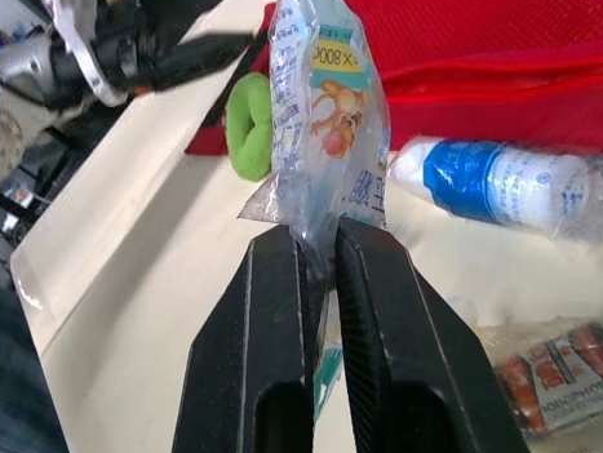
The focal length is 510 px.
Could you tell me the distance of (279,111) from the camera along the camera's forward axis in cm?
10.3

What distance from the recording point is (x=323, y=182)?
0.316 ft

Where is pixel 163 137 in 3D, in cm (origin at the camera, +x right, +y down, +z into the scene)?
(-14.2, -9.2, 50.5)

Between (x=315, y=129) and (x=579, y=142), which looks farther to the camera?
(x=579, y=142)

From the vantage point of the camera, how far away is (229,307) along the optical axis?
2.74 inches

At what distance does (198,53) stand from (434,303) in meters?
0.287

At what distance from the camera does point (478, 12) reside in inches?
11.52

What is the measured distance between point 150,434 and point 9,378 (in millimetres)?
673

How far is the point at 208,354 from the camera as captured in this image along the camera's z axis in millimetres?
65

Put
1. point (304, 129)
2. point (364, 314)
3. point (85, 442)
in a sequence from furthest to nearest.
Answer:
point (85, 442), point (304, 129), point (364, 314)

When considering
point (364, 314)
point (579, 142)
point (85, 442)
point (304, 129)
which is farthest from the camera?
point (85, 442)

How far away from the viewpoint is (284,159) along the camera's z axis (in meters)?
0.097

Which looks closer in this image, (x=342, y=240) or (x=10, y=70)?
(x=342, y=240)

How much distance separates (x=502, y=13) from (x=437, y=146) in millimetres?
105

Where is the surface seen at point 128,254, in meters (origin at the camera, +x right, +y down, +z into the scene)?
(-0.144, 0.023, 0.408)

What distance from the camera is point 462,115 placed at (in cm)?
25.9

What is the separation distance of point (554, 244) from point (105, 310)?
1.015 feet

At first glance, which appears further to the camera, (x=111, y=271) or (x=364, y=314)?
(x=111, y=271)

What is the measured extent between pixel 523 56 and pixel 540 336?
14.1 centimetres

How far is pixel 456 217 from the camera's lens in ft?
0.787

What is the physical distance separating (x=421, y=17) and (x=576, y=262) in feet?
0.645

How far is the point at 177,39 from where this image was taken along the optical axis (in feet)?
1.079

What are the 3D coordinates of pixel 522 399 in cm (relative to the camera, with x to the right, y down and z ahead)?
(6.9, 5.4, 16.5)
